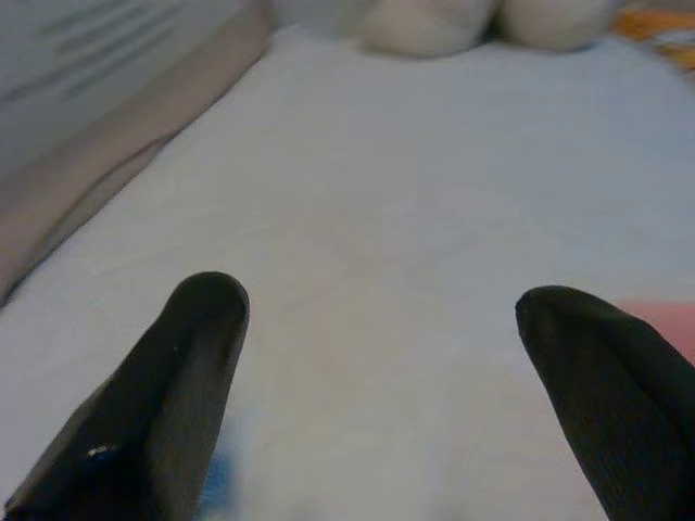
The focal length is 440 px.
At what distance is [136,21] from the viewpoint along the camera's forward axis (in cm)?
60.3

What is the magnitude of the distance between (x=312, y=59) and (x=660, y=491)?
0.908 metres

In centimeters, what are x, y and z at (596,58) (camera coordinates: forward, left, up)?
(82.0, -45.7, 38.1)

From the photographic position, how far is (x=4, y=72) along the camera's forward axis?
427mm

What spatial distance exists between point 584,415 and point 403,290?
0.284 metres

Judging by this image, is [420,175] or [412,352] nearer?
[412,352]

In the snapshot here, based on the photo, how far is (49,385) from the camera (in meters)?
0.308

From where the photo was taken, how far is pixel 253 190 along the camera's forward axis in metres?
0.496

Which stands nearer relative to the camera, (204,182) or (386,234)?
(386,234)

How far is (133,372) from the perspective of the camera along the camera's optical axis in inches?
2.54

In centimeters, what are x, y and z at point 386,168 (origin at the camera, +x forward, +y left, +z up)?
(52.0, -4.0, 10.9)

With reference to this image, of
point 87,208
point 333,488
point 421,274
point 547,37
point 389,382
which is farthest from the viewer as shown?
point 547,37

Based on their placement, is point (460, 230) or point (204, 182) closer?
point (460, 230)

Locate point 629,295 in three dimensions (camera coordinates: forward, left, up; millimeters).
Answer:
(347, -219, -27)

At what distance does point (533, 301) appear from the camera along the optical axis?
98mm

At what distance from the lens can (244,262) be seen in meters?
0.401

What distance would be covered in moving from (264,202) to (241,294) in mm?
393

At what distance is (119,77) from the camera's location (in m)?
0.571

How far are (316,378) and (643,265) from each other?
0.291 meters

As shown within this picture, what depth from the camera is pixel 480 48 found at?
0.868 m

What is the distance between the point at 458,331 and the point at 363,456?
4.61 inches

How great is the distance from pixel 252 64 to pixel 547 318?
2.911ft

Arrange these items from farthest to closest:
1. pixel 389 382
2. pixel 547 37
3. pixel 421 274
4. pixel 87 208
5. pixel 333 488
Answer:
pixel 547 37, pixel 87 208, pixel 421 274, pixel 389 382, pixel 333 488
